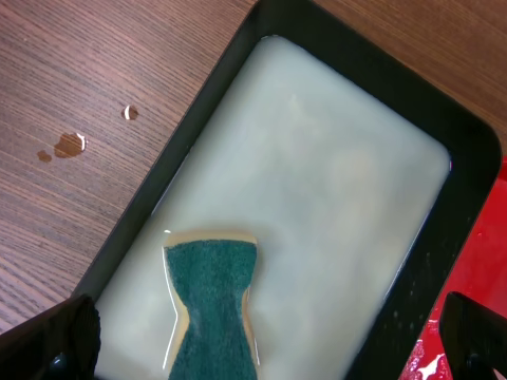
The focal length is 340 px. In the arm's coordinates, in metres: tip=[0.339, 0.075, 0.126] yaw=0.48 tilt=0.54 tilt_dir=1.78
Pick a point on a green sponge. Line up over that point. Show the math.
Green sponge: at (209, 259)
Spot straight below the gripper: (238, 260)
Error right in the image ≈ -0.017 m
Error up in the image ≈ 0.001 m
Image right, in the arm's axes = (cos(yaw), sin(yaw)) = (cos(0.48), sin(0.48)) = (0.887, 0.462)
Image up, in the arm's axes = (-sin(yaw), cos(yaw)) = (-0.462, 0.887)
Move = error right · image right + error up · image up = -0.017 · (0.887, 0.462) + 0.001 · (-0.462, 0.887) = (-0.016, -0.007) m
Target = tip + move = (0.339, 0.075) + (-0.016, -0.007) = (0.323, 0.068) m
Length of the move = √((-0.016)² + (-0.007)²) = 0.017 m
Lined up to begin with (within 0.02 m)? 0.017 < 0.02, so yes
